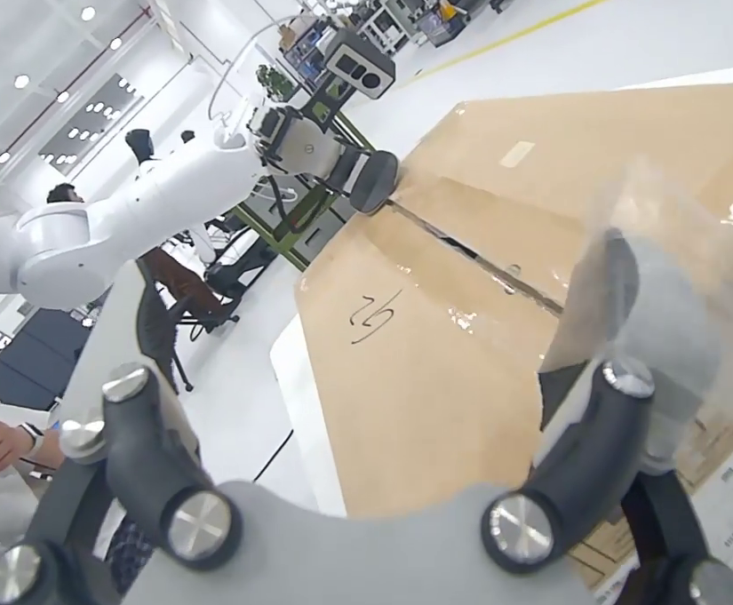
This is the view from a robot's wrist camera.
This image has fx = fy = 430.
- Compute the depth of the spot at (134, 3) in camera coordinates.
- around 510.1 centimeters
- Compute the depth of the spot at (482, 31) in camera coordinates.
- around 338.9 centimeters
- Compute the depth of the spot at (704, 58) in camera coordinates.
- around 129.6 centimeters
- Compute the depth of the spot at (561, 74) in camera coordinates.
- around 196.8 centimeters
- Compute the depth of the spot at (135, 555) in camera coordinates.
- around 79.9 centimeters
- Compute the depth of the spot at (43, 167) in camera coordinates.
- around 525.5 centimeters
